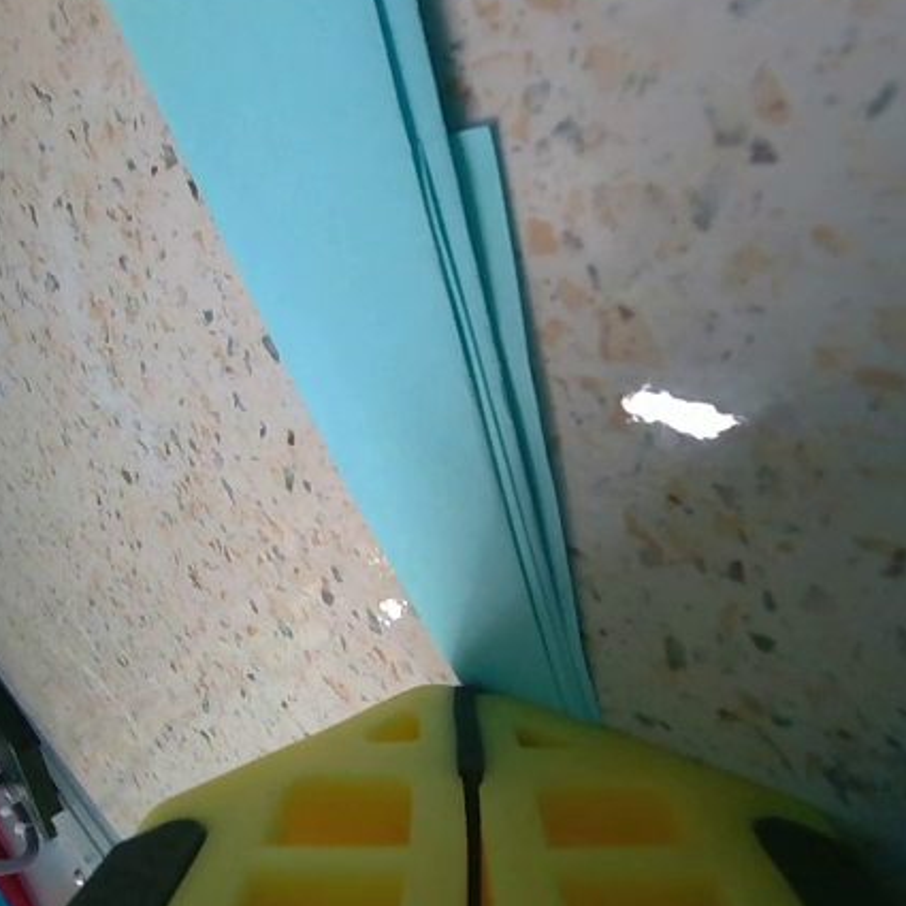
which way to nudge the arm for the paper plane at pixel [316, 220], left or right
Answer:
left
What's the depth to the paper plane at pixel [316, 220] in mm?
Answer:
about 80 millimeters
